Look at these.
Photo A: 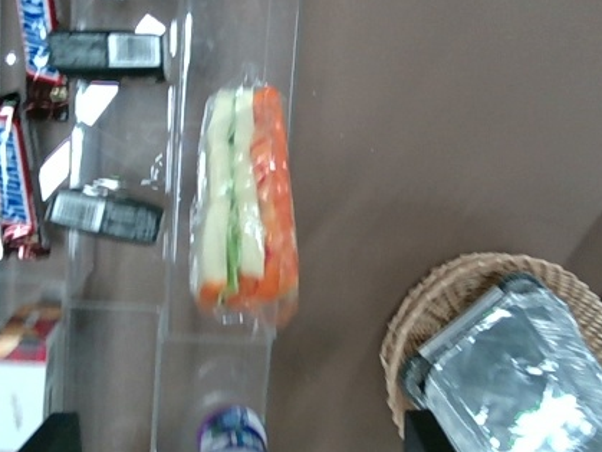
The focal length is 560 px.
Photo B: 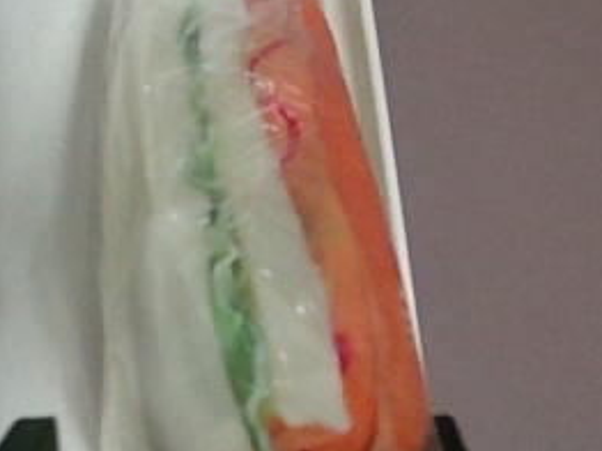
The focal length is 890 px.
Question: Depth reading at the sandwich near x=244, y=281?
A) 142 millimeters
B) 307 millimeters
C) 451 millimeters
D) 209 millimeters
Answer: A

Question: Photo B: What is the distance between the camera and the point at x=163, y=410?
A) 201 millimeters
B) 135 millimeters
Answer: B

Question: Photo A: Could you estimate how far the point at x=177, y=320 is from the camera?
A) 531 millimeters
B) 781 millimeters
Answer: A

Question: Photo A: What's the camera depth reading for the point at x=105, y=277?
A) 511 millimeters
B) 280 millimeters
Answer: A

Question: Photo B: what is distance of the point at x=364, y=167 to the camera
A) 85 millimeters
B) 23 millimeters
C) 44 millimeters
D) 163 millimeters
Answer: D

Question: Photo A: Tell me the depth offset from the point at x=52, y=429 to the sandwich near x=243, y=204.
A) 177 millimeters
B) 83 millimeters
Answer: A

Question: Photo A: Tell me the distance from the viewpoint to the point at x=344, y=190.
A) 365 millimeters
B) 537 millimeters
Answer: B

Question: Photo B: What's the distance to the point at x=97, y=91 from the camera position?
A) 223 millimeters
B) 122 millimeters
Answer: A

